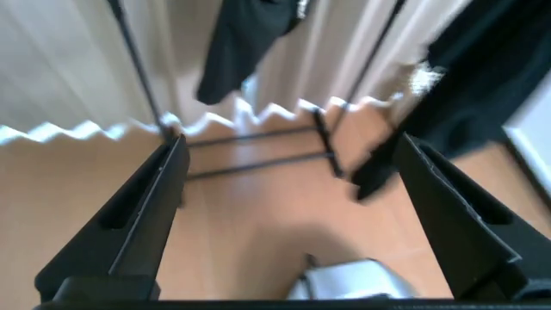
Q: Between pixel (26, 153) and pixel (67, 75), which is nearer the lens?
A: pixel (67, 75)
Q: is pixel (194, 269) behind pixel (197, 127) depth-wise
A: no
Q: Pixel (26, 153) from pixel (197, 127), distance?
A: Estimated: 2.5 feet.
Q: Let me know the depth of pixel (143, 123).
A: Somewhere near 4.4 feet.
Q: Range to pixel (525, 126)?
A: Somewhere near 4.8 feet.
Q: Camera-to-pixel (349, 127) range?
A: Depth: 5.0 feet.
